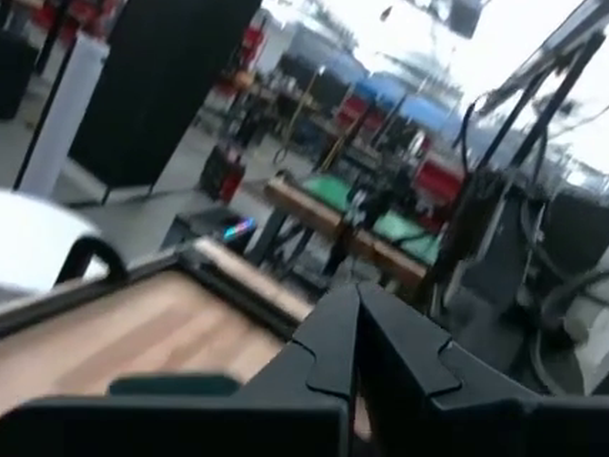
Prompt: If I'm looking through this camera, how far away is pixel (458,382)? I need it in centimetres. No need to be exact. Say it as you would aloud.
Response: six centimetres

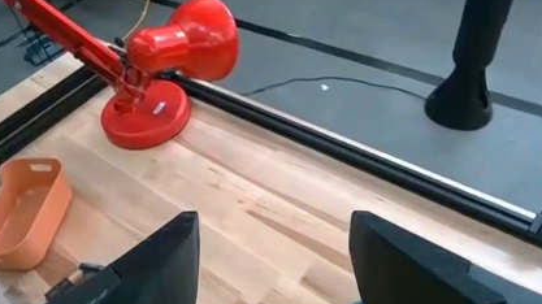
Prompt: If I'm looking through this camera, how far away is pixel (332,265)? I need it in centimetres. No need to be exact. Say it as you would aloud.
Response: forty-nine centimetres

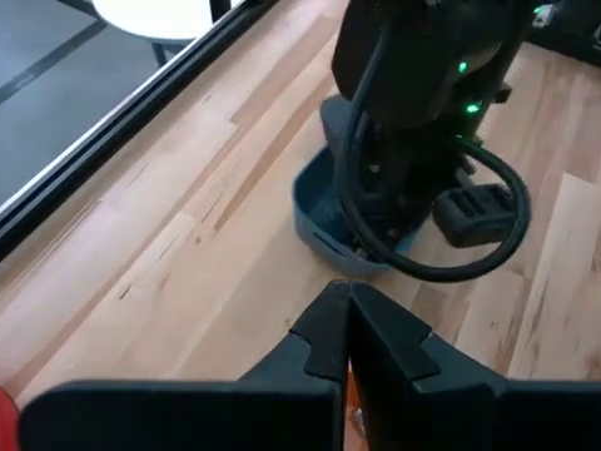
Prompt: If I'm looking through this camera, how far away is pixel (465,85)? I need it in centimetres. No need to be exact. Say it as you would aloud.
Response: twenty-four centimetres

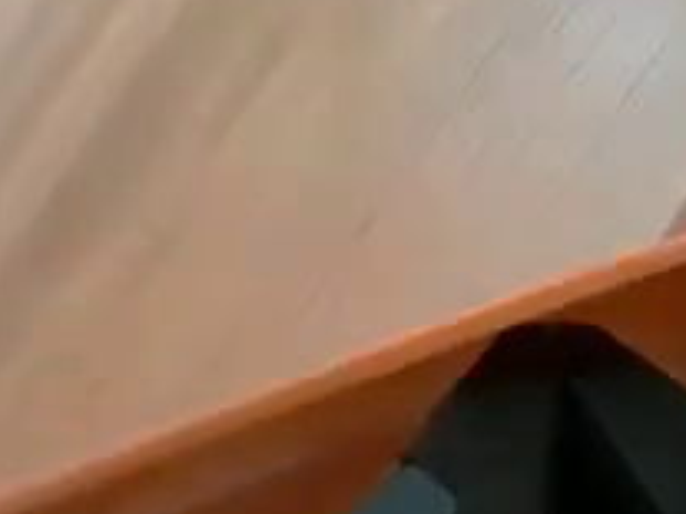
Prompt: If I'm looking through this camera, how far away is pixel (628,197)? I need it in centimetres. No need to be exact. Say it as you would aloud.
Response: fifteen centimetres

